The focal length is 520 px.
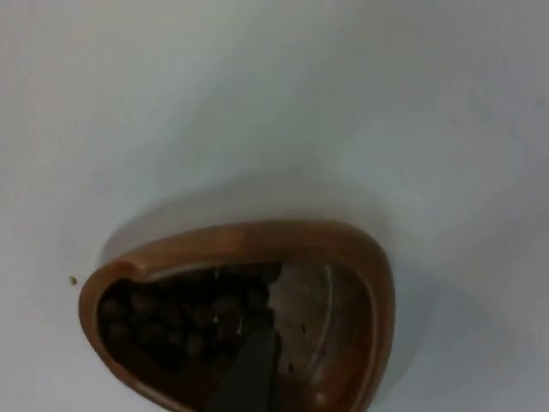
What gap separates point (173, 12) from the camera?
16.0cm

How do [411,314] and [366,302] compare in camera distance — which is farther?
[411,314]

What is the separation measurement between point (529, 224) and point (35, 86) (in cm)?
16.8

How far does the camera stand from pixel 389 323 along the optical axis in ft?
0.540

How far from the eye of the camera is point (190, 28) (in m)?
0.161

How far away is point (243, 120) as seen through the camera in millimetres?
168

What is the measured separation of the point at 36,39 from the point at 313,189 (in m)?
0.097

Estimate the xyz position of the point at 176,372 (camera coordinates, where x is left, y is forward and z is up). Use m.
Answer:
(0.031, 0.168, -0.049)

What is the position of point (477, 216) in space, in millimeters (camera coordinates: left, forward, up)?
(-69, 179, 1)

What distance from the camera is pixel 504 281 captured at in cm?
18.5

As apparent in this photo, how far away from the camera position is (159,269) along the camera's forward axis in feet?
0.506

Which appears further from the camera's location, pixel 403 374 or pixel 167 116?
pixel 403 374

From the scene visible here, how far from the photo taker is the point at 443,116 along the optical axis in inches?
6.73

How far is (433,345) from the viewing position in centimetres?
18.9

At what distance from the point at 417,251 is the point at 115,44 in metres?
0.119

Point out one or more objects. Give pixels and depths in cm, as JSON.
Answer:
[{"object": "coffee beans", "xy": [171, 323], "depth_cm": 16.8}, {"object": "cup", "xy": [343, 250], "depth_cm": 15.7}]

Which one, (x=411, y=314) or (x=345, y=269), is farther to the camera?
(x=411, y=314)

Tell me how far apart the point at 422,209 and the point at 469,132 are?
0.029 metres
